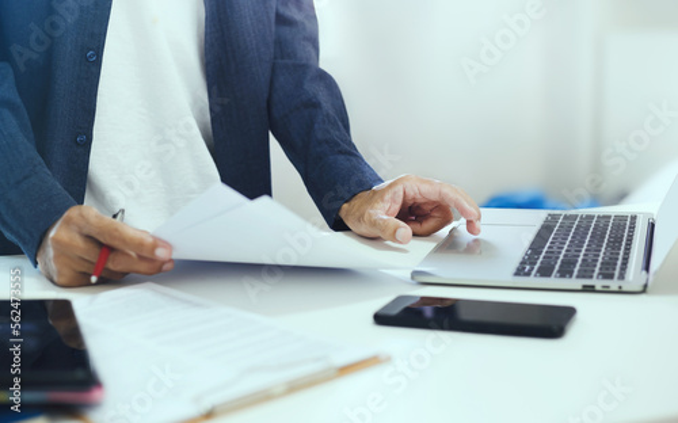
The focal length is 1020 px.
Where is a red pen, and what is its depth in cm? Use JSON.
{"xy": [105, 252], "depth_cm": 97.6}
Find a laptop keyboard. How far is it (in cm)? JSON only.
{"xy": [581, 247], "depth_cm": 104.6}
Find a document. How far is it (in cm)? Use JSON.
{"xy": [267, 236], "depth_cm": 91.6}
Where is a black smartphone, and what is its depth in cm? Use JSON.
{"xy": [476, 316], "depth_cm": 83.2}
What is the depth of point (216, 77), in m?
1.49
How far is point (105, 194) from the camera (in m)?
1.35
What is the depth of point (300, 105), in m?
1.43
